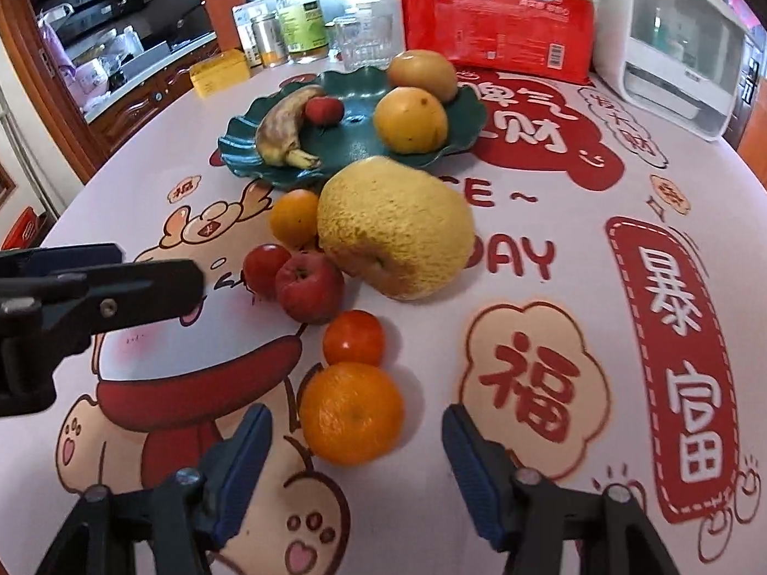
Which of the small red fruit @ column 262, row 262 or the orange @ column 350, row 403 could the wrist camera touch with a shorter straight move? the orange
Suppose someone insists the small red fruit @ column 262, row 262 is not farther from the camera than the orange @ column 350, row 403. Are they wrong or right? wrong
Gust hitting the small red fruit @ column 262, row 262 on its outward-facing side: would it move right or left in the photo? right
